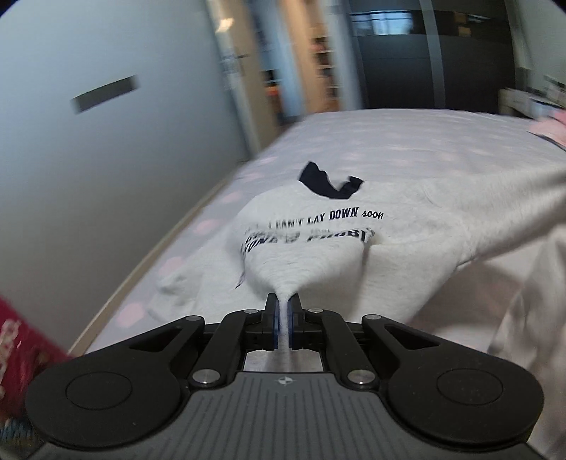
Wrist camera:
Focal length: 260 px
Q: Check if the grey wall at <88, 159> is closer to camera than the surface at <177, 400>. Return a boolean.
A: False
